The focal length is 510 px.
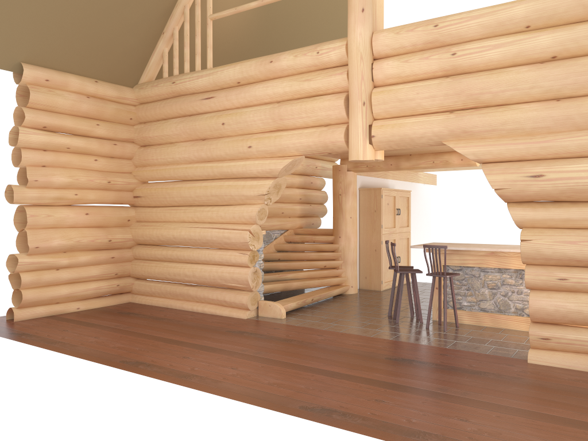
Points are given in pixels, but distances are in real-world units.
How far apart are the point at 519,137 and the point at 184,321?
585 cm

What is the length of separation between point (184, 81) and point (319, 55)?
298 centimetres

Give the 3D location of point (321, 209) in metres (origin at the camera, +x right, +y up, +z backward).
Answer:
(0.70, 0.27, -12.99)

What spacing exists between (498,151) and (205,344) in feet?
15.3

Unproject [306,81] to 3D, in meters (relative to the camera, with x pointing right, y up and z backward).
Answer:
(0.21, 2.21, -8.10)

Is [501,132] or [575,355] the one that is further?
[501,132]

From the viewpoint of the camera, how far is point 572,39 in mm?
6005

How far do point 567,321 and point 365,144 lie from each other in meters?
3.48

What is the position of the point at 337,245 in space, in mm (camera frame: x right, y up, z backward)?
(989, -562, -11460)

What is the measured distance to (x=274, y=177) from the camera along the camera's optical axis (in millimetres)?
8651

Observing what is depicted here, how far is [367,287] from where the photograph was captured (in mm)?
12076

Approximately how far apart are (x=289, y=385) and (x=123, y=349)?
2623 mm

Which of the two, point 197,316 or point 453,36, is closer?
point 453,36

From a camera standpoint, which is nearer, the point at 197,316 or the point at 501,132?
the point at 501,132

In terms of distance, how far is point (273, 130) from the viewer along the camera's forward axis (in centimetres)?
859

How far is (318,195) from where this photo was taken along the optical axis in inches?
508

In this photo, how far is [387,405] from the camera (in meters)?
4.81

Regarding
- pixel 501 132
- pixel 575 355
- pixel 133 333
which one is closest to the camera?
pixel 575 355

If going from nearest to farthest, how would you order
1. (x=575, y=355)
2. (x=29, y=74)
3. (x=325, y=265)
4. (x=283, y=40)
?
(x=575, y=355)
(x=29, y=74)
(x=325, y=265)
(x=283, y=40)

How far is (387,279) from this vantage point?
12.2m

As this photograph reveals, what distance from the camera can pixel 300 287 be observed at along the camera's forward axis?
33.7 ft

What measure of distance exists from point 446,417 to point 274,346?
9.54ft

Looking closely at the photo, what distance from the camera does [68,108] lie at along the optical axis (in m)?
9.24
